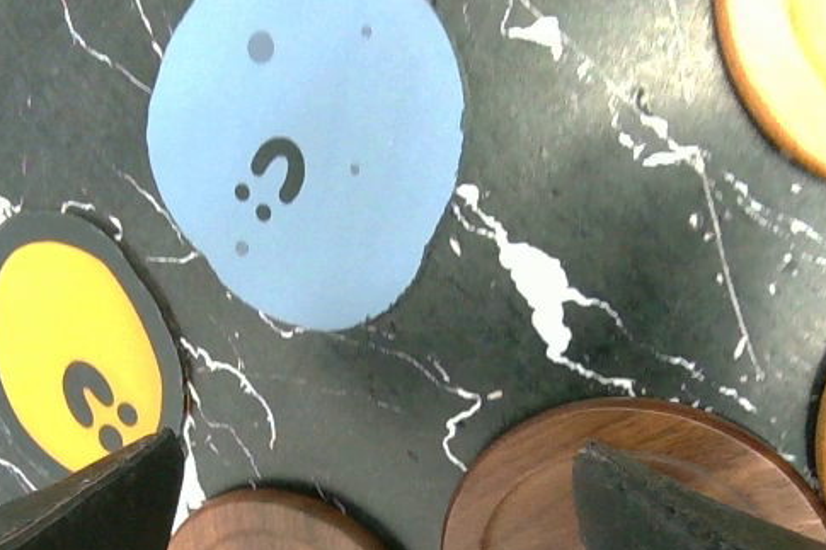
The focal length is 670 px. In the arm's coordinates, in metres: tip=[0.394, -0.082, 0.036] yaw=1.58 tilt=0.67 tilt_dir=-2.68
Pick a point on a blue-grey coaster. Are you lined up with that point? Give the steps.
Blue-grey coaster: at (302, 130)
Where the gripper would land if it went straight down: (407, 421)
Gap right in the picture ~ -0.025 m
Gap up in the picture ~ 0.070 m
Picture right, in the arm's axes = (cos(yaw), sin(yaw)) = (cos(1.58), sin(1.58)) = (-0.009, 1.000)
Picture up, in the arm's axes = (-sin(yaw), cos(yaw)) = (-1.000, -0.009)
Move = gap right * picture right + gap up * picture up = -0.025 * (-0.009, 1.000) + 0.070 * (-1.000, -0.009) = (-0.070, -0.026) m
Target = tip + move = (0.394, -0.082) + (-0.070, -0.026) = (0.324, -0.108) m
Length of the move = sqrt((-0.070)**2 + (-0.026)**2) = 0.075 m
Lined up (within 0.02 m)? 0.075 >= 0.02, so no
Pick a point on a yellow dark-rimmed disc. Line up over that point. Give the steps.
Yellow dark-rimmed disc: at (77, 343)
Where the gripper would land if it went straight down: (407, 421)
Gap right in the picture ~ -0.105 m
Gap up in the picture ~ 0.011 m
Picture right, in the arm's axes = (cos(yaw), sin(yaw)) = (cos(1.58), sin(1.58)) = (-0.009, 1.000)
Picture up, in the arm's axes = (-sin(yaw), cos(yaw)) = (-1.000, -0.009)
Move = gap right * picture right + gap up * picture up = -0.105 * (-0.009, 1.000) + 0.011 * (-1.000, -0.009) = (-0.010, -0.105) m
Target = tip + move = (0.394, -0.082) + (-0.010, -0.105) = (0.384, -0.187) m
Length of the move = sqrt((-0.010)**2 + (-0.105)**2) = 0.105 m
Lined up before moving (within 0.02 m)? 0.105 >= 0.02, so no
